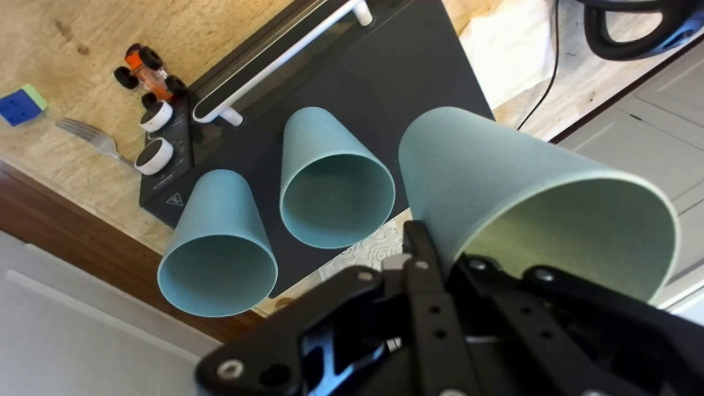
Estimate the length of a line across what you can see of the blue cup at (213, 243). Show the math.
Actual size ≈ 8.6 cm
Edge pixels: (176, 227), (277, 271)
Size in the image = √((277 − 176)² + (271 − 227)²) = 110 px
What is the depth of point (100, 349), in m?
1.60
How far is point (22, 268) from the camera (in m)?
1.53
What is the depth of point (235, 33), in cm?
52.4
